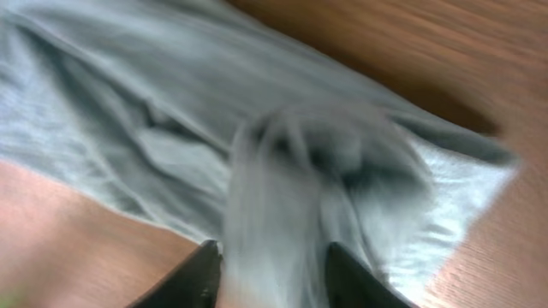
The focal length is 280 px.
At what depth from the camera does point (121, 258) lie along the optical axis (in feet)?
0.79

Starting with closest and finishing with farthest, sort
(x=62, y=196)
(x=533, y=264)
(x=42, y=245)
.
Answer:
(x=533, y=264)
(x=62, y=196)
(x=42, y=245)

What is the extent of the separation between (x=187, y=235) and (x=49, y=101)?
0.13 metres

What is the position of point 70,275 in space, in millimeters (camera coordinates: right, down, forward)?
(-190, 115, 260)

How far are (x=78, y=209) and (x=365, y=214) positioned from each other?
0.23 metres

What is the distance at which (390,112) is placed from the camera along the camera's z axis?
14.7 cm

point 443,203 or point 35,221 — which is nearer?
point 443,203

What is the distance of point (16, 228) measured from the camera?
252 millimetres

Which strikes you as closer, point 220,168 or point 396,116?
point 396,116

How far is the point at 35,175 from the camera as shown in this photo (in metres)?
0.23

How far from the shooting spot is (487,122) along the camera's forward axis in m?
0.15

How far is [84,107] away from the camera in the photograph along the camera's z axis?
17.4cm

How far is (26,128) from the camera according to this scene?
200 millimetres

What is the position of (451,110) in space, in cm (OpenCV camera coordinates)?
(9.8, -2.3, 15.0)

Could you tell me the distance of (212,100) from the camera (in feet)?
0.54

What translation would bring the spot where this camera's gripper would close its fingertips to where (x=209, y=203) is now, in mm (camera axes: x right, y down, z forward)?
(-42, -1, 95)

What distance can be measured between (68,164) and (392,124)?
0.22 m

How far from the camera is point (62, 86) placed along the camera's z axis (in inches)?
6.68

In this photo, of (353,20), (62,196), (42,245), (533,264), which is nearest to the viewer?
(353,20)

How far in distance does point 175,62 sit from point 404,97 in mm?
129

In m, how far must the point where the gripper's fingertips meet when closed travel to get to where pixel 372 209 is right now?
0.08

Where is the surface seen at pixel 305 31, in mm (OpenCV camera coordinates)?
(18, -67, 151)

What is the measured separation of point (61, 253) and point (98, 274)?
0.130 feet

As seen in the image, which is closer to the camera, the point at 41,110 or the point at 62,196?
the point at 41,110

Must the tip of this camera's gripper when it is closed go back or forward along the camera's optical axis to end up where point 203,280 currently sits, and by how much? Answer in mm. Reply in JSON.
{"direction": "back", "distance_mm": 20}

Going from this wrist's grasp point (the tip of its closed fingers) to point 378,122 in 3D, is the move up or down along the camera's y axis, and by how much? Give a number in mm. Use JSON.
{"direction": "up", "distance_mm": 51}
